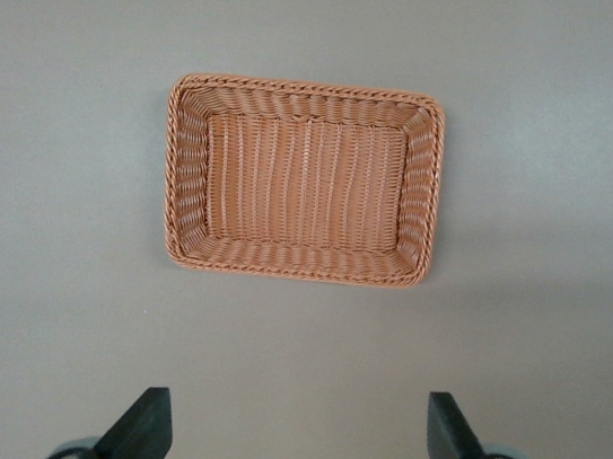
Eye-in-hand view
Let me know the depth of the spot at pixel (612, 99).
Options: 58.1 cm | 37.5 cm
58.1 cm
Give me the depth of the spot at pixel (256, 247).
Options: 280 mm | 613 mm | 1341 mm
613 mm
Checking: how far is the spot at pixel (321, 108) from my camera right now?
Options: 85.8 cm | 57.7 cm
57.7 cm
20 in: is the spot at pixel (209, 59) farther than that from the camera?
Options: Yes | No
Yes
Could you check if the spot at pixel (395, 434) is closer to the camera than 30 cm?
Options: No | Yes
No
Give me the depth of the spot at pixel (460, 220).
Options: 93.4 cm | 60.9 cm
60.9 cm
